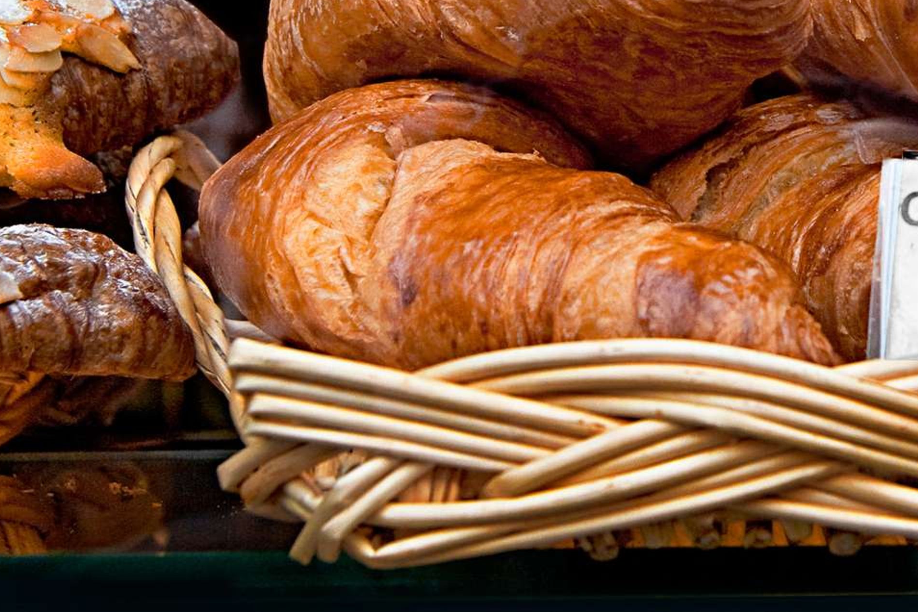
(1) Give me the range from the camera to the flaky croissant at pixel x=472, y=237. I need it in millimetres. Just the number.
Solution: 593
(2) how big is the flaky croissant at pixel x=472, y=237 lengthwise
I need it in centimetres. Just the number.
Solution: 13.8
